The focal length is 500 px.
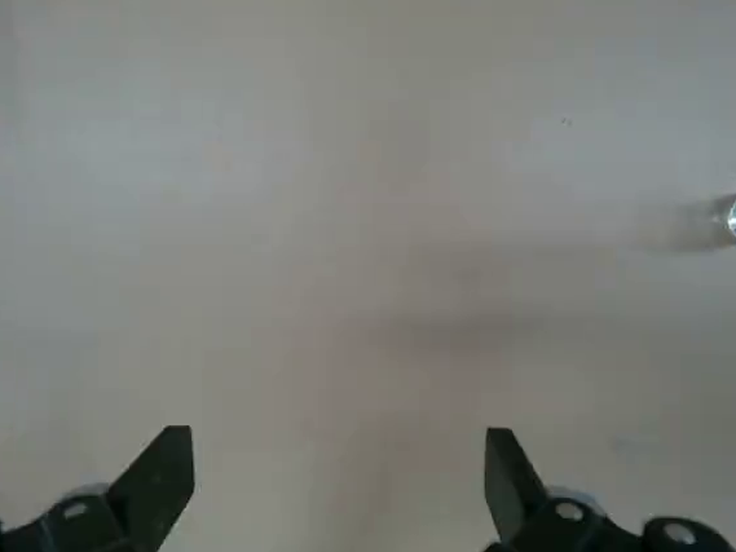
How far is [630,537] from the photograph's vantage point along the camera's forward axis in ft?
0.322

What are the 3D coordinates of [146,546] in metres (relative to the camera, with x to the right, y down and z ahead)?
(-0.049, 0.060, 0.111)

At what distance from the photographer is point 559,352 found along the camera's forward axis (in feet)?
2.042

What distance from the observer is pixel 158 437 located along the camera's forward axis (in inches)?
5.13

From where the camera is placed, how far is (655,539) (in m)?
0.089

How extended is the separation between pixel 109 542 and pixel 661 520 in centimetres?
10.0

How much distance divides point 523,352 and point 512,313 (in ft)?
0.167

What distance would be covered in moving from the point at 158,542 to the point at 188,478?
2.3 centimetres

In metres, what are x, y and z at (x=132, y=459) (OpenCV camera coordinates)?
(-0.303, 0.237, 0.645)

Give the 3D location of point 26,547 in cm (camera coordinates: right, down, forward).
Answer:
(-6.4, 5.1, 9.4)

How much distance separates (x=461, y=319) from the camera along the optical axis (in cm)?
62.1

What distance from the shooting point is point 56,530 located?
0.294ft

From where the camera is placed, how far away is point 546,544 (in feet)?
0.283

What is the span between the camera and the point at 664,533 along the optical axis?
0.090 meters

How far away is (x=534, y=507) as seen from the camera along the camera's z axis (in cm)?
10.2
